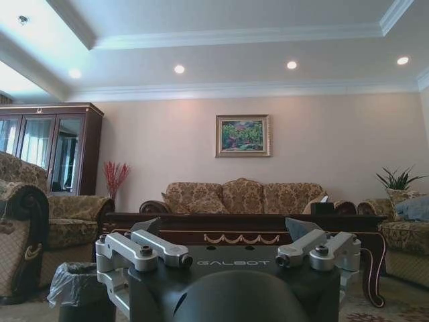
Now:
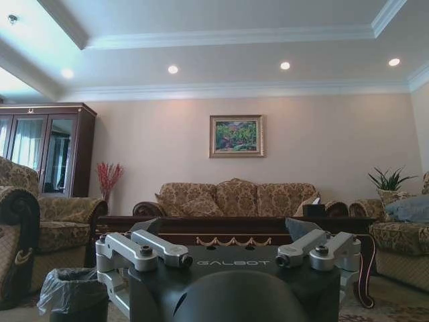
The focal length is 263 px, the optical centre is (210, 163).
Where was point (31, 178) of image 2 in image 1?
[39, 176]
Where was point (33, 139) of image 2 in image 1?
[41, 139]
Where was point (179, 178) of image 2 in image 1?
[185, 177]
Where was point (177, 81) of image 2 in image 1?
[184, 81]
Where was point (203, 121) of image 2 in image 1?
[209, 120]
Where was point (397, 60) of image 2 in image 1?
[406, 59]
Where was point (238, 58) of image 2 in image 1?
[245, 58]
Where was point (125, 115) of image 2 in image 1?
[132, 115]
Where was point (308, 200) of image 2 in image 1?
[314, 200]
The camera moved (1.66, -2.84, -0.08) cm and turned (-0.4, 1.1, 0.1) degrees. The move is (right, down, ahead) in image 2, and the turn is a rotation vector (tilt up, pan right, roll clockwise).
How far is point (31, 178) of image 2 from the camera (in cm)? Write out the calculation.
In image 1: (39, 176)
Lens distortion: small
Without the rotation = (39, 176) rotated by (0.4, -1.1, -0.1) degrees = (32, 175)
Disparity in y = 175 − 178 = -3 px, too small to triangulate
Depth by eye ≈ 242.6 cm
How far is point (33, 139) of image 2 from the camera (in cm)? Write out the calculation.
In image 1: (41, 139)
Lens distortion: small
Without the rotation = (41, 139) rotated by (0.4, -1.1, -0.1) degrees = (34, 137)
Disparity in y = 137 − 139 = -2 px, too small to triangulate
Depth by eye ≈ 371.6 cm
